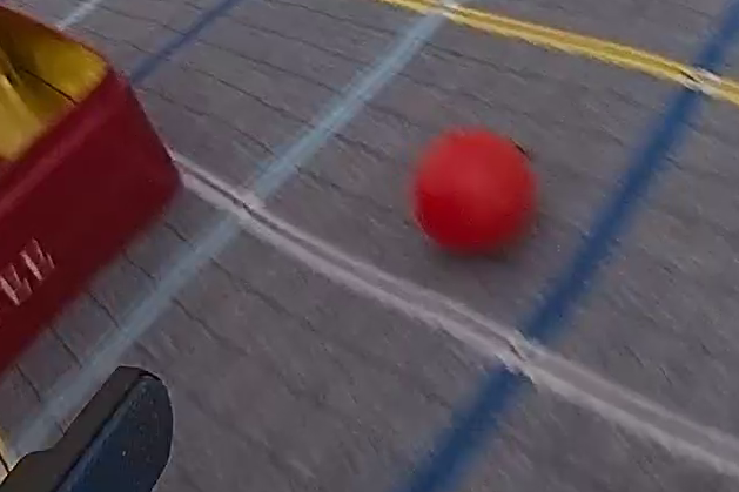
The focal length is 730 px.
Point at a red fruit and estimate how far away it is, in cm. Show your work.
Location: (474, 184)
Edge pixels: (474, 129), (474, 253)
Span in the image = 253 − 129 = 124 px
Actual span ≈ 3.1 cm
Depth = focal length × actual span ÷ span in the image = 730 × 3.1 ÷ 124 = 18.2 cm
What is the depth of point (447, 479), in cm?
14.7
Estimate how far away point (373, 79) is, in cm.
25.2
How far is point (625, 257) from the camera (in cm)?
18.2
